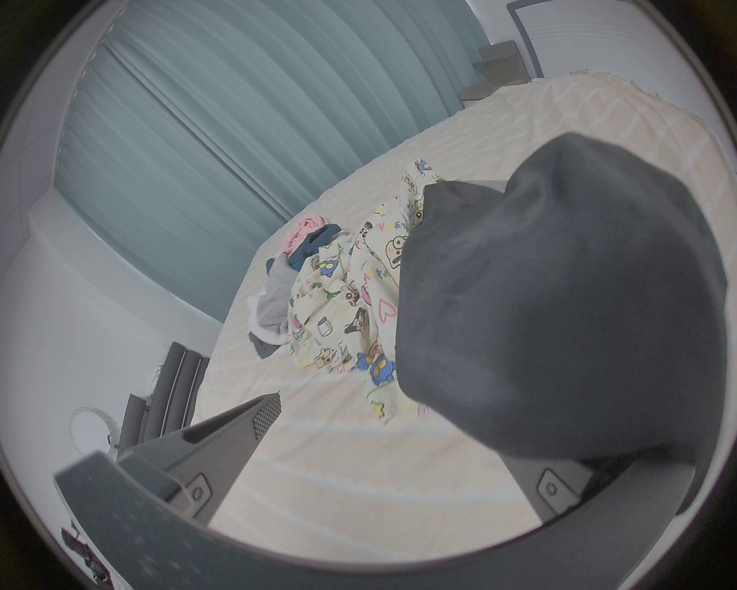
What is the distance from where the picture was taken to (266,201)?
3.776 feet

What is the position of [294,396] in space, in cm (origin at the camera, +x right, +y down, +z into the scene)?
(-13.0, 17.7, 31.4)

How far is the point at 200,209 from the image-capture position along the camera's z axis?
3.653 feet

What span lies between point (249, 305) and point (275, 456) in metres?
0.339

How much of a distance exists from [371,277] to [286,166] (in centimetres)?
123.8

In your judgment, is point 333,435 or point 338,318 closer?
point 333,435

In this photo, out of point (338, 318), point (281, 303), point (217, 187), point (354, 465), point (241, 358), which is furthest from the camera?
point (217, 187)

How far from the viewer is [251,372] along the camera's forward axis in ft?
1.456

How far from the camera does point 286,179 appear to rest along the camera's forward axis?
1.093m

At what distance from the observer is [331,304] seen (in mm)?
327

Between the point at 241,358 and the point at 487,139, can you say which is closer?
the point at 487,139

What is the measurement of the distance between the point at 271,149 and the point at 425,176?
3.789 ft

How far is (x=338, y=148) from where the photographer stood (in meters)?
1.003

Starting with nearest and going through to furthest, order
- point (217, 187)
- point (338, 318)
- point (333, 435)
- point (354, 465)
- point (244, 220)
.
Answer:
point (354, 465), point (333, 435), point (338, 318), point (217, 187), point (244, 220)

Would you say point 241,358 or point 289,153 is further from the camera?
point 289,153

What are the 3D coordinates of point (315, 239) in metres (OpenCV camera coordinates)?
(-0.110, -0.117, 0.398)

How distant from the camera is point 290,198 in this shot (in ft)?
3.899

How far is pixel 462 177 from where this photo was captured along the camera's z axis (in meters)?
0.372

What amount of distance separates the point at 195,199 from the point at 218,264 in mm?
614

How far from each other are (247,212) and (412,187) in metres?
1.375

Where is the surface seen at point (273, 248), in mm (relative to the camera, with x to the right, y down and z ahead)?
(-504, -248, 976)

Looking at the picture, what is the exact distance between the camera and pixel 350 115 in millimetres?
868

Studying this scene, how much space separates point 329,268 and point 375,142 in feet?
3.595
